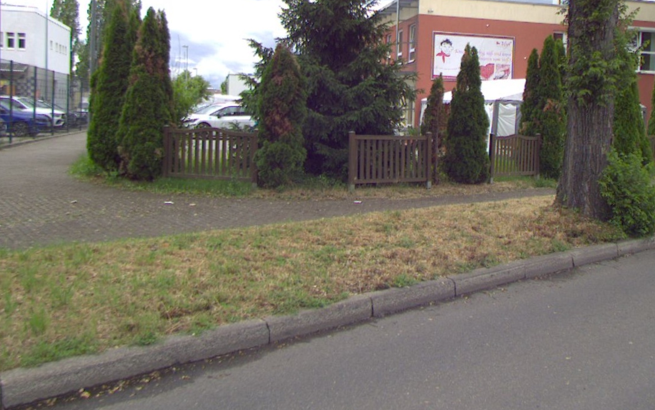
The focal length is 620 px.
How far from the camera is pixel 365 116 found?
1252 centimetres

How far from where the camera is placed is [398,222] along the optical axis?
26.1 ft

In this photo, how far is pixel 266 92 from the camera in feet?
36.9

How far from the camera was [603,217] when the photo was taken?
332 inches

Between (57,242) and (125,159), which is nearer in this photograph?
(57,242)

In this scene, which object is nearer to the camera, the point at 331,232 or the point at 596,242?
the point at 331,232

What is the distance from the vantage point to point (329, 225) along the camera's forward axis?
7720mm

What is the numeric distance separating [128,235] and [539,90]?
452 inches

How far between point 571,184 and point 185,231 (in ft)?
17.2

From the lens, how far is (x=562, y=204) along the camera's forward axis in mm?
8747

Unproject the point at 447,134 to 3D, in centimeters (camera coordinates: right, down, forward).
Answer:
(265, -151, 1353)

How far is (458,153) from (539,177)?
2.44m

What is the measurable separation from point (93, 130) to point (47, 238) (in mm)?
5719

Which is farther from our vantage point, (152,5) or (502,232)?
(152,5)

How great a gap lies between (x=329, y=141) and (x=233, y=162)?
227cm

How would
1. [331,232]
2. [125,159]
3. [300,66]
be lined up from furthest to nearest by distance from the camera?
[125,159], [300,66], [331,232]

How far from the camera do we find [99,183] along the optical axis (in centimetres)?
1217

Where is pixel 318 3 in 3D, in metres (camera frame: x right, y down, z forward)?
(-0.20, -4.03, 12.58)

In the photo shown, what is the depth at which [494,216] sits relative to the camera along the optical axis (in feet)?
27.2

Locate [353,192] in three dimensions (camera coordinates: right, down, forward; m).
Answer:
(0.49, -0.23, 11.59)

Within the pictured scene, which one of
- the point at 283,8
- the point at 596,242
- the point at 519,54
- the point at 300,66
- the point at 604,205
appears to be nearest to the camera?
the point at 596,242

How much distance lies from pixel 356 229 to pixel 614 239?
3.34 m

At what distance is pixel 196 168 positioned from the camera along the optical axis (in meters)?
13.2
